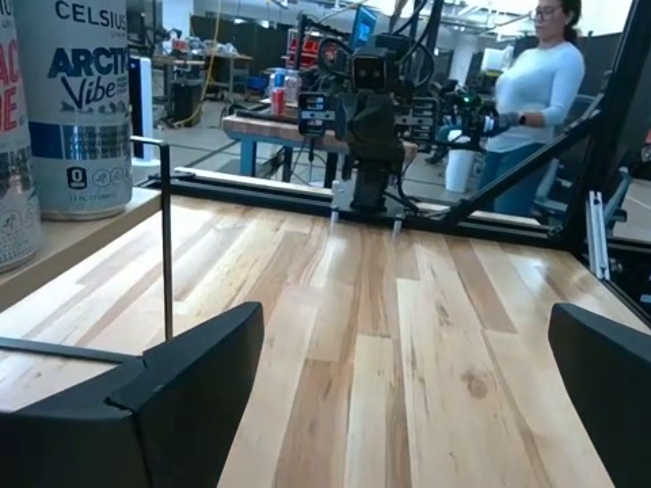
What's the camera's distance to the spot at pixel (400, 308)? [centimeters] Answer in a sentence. Measured from the camera, the spot at pixel (400, 308) is 49.1 cm away.
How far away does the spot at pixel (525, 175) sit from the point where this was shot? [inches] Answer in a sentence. From the lens, the spot at pixel (525, 175) is about 27.4 in away.
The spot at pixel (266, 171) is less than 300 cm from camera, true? yes
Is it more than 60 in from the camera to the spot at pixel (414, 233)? no
